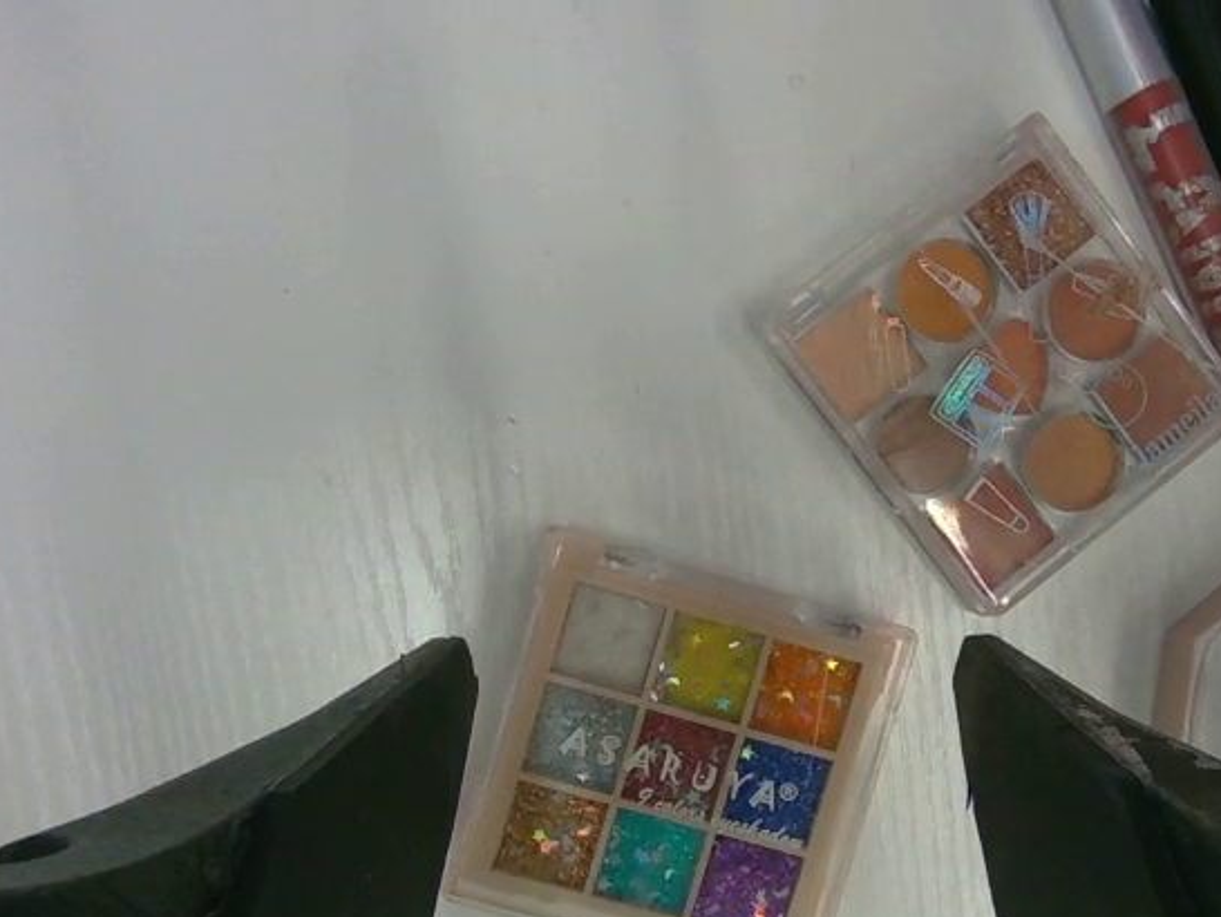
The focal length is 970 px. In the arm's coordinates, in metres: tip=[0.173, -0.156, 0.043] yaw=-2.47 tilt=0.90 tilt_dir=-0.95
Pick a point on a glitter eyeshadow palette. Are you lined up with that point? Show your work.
Glitter eyeshadow palette: pixel (674, 795)
Spot straight below the gripper: (703, 642)
Error right in the picture: about -0.005 m
Error up in the picture: about -0.028 m
Picture right, in the arm's axes = (cos(yaw), sin(yaw)) = (cos(-2.47), sin(-2.47)) = (-0.783, -0.622)
Picture up, in the arm's axes = (-sin(yaw), cos(yaw)) = (0.622, -0.783)
Move = error right * picture right + error up * picture up = -0.005 * (-0.783, -0.622) + (-0.028) * (0.622, -0.783) = (-0.014, 0.025) m
Goal = tip + move = (0.173, -0.156) + (-0.014, 0.025) = (0.159, -0.131) m
Distance to move = sqrt((-0.014)^2 + 0.025^2) = 0.029 m
Lined up (within 0.02 m)? 0.029 >= 0.02, so no
